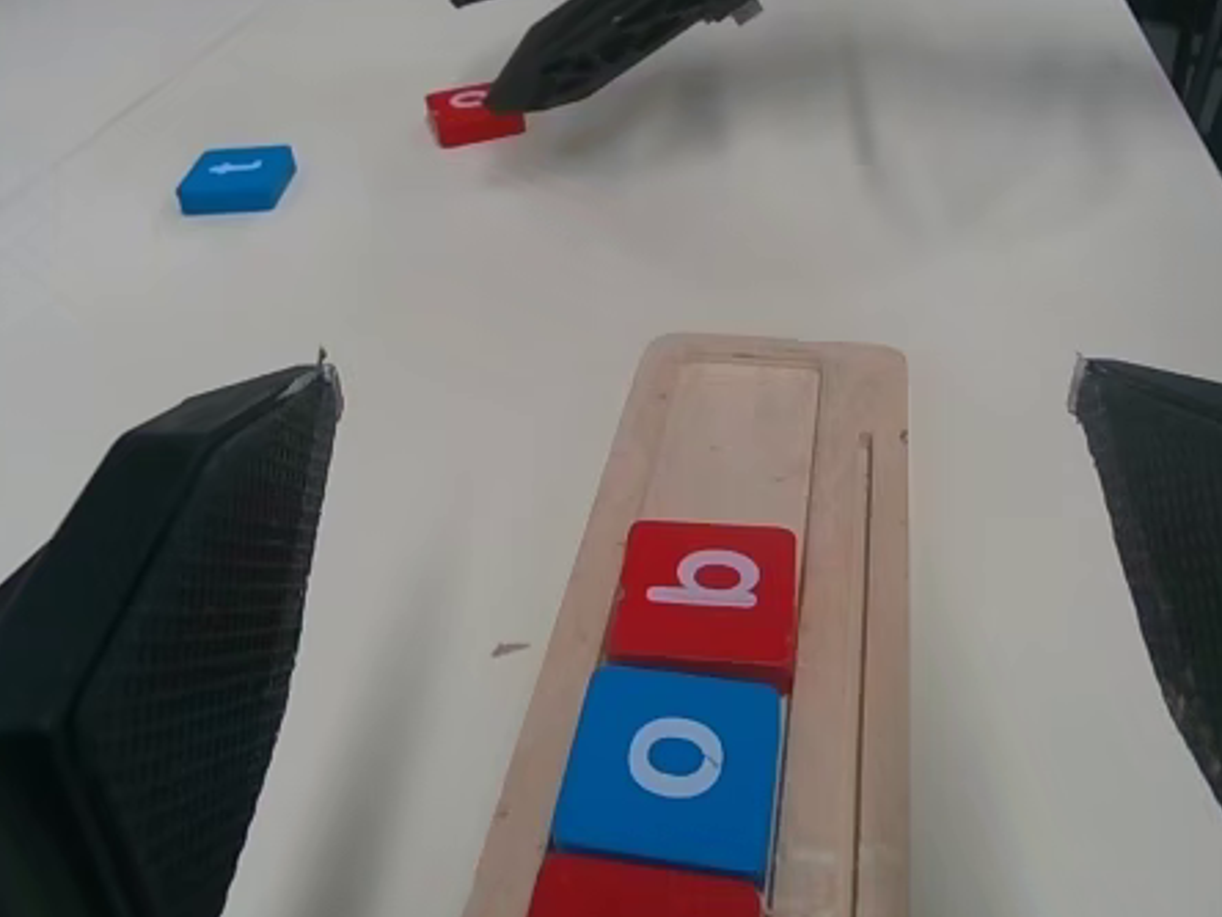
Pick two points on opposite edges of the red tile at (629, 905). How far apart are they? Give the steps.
Real span ≈ 2.8 cm
Edge pixels: (532, 905), (758, 905)
Span in pixels = 758 − 532 = 226 px
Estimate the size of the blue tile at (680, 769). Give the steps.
Real span ≈ 2.8 cm
Edge pixels: (573, 752), (777, 786)
Span in pixels = √((777 − 573)² + (786 − 752)²) = 207 px
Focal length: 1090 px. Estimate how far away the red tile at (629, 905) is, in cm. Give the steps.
Depth = focal length × real span ÷ span in pixels = 1090 × 2.8 ÷ 226 = 13.5 cm
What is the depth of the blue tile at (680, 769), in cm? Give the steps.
Depth = focal length × real span ÷ span in pixels = 1090 × 2.8 ÷ 207 = 14.7 cm
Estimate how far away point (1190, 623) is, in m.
0.09
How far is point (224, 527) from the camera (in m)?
0.07
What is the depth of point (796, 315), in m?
0.26
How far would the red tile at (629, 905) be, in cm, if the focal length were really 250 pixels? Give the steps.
Depth = focal length × real span ÷ span in pixels = 250 × 2.8 ÷ 226 = 3.1 cm
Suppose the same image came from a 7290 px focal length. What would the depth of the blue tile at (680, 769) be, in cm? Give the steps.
Depth = focal length × real span ÷ span in pixels = 7290 × 2.8 ÷ 207 = 98.6 cm
